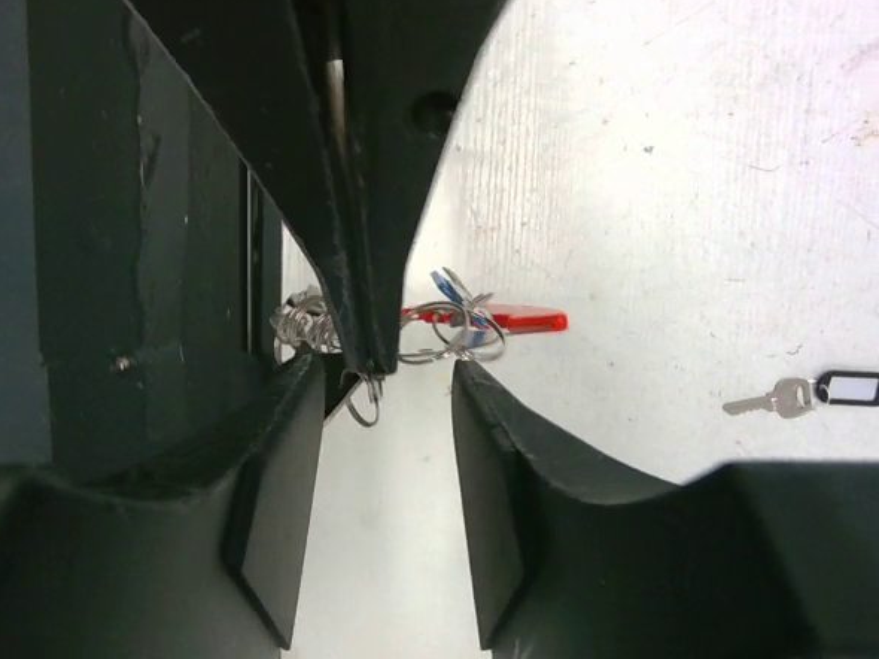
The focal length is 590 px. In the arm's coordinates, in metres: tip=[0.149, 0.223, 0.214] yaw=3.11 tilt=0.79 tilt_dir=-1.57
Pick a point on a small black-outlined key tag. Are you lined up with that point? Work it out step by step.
Small black-outlined key tag: at (838, 386)
Where the gripper would land if lowered vertically: (387, 373)
Gap right in the image ≈ 0.266 m
Gap up in the image ≈ -0.053 m
Image right, in the arm's axes = (cos(yaw), sin(yaw)) = (cos(3.11), sin(3.11)) = (-1.000, 0.032)
Image up, in the arm's axes = (-sin(yaw), cos(yaw)) = (-0.032, -1.000)
Move = gap right · image right + gap up · image up = 0.266 · (-1.000, 0.032) + (-0.053) · (-0.032, -1.000) = (-0.264, 0.062) m
Target = tip + move = (0.149, 0.223) + (-0.264, 0.062) = (-0.115, 0.285) m
Length of the move = √((-0.264)² + 0.062²) = 0.271 m
Lined up (within 0.02 m)? 0.271 ≥ 0.02, so no
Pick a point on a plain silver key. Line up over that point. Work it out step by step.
Plain silver key: at (791, 397)
Where the gripper would land if lowered vertically: (387, 373)
Gap right in the image ≈ 0.240 m
Gap up in the image ≈ -0.059 m
Image right, in the arm's axes = (cos(yaw), sin(yaw)) = (cos(3.11), sin(3.11)) = (-1.000, 0.032)
Image up, in the arm's axes = (-sin(yaw), cos(yaw)) = (-0.032, -1.000)
Move = gap right · image right + gap up · image up = 0.240 · (-1.000, 0.032) + (-0.059) · (-0.032, -1.000) = (-0.238, 0.067) m
Target = tip + move = (0.149, 0.223) + (-0.238, 0.067) = (-0.089, 0.290) m
Length of the move = √((-0.238)² + 0.067²) = 0.247 m
Lined up already (within 0.02 m)? 0.247 ≥ 0.02, so no
